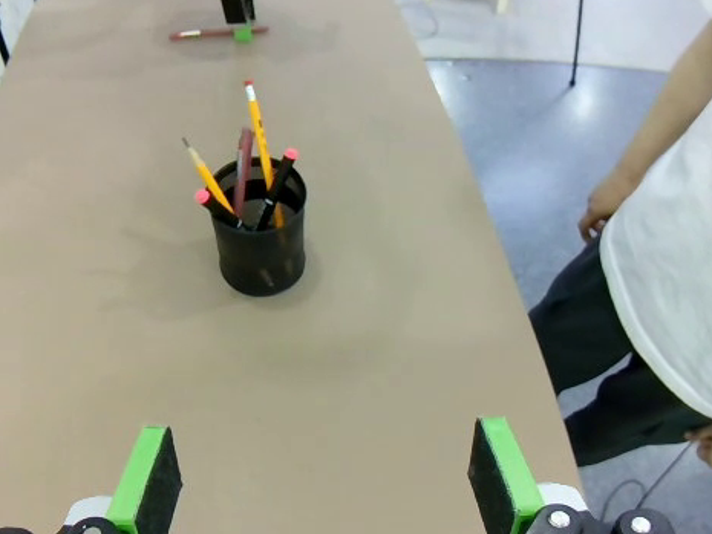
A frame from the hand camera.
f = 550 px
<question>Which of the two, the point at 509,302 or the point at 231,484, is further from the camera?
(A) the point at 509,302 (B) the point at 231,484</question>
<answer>(A) the point at 509,302</answer>
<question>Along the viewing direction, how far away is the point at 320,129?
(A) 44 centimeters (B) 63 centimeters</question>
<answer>(B) 63 centimeters</answer>
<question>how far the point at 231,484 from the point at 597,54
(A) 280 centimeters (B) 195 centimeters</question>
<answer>(A) 280 centimeters</answer>
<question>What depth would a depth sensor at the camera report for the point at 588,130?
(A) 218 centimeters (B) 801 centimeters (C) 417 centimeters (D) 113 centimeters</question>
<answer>(A) 218 centimeters</answer>
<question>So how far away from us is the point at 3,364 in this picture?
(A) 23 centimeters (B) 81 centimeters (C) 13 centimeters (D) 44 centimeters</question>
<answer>(D) 44 centimeters</answer>
